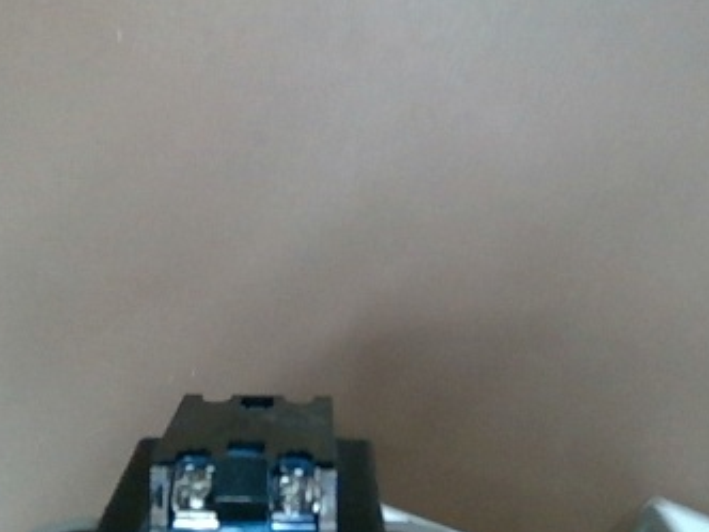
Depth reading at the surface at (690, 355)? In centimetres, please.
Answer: 39.0 centimetres
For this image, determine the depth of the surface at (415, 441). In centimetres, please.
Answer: 40.8 centimetres
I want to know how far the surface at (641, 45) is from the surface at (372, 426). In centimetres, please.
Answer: 21.6 centimetres
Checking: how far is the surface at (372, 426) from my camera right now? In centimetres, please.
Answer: 40.8 centimetres
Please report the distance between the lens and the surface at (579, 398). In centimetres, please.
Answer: 39.8 centimetres
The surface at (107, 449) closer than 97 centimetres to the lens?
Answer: Yes
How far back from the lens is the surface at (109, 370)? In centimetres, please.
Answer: 41.3 centimetres
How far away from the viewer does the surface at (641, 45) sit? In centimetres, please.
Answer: 36.7 centimetres
